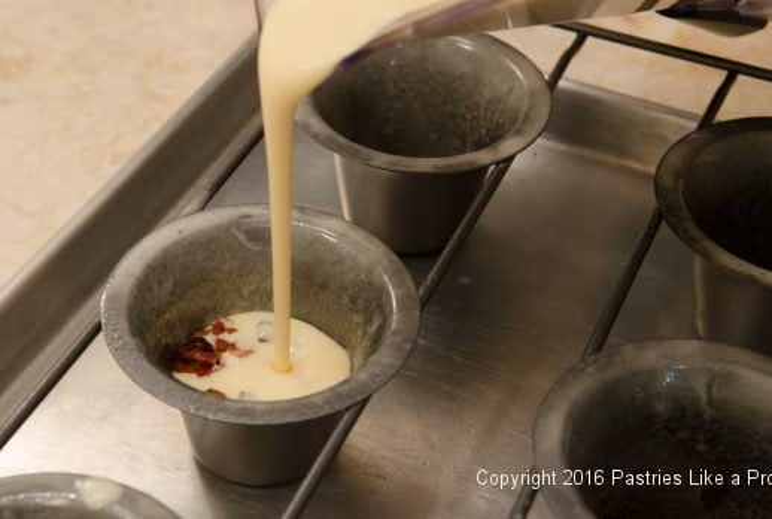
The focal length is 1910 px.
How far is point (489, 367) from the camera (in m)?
0.552
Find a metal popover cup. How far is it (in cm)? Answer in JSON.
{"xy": [242, 284], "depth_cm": 53.9}
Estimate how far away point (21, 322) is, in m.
0.538
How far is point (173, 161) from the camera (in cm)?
59.3
